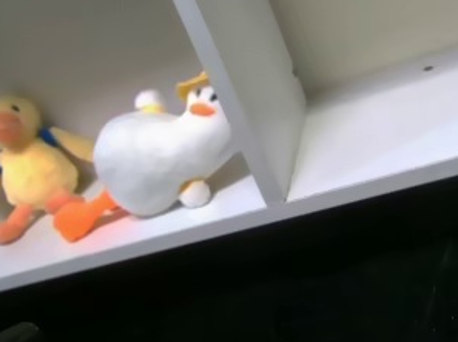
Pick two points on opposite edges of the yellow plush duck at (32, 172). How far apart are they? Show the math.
True size ~ 10.7 cm
Edges: (28, 226), (37, 109)
Apparent size = sqrt((37 - 28)**2 + (226 - 109)**2) = 117 px
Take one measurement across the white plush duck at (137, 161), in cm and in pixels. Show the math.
True size ~ 7.2 cm
Edges: (123, 116), (154, 213)
Apparent size = sqrt((154 - 123)**2 + (213 - 116)**2) = 102 px
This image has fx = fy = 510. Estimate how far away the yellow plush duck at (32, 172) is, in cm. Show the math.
Distance = focal length * true size / apparent size = 510 * 10.7 / 117 = 46.6 cm
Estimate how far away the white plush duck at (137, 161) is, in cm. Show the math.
Distance = focal length * true size / apparent size = 510 * 7.2 / 102 = 36.0 cm
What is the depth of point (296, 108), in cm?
42.4
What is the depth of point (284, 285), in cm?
39.3
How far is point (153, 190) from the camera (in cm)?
35.6
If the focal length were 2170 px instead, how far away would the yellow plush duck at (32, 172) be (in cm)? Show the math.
Distance = focal length * true size / apparent size = 2170 * 10.7 / 117 = 198.5 cm
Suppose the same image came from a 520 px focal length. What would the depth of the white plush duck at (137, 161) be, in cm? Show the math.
Distance = focal length * true size / apparent size = 520 * 7.2 / 102 = 36.7 cm
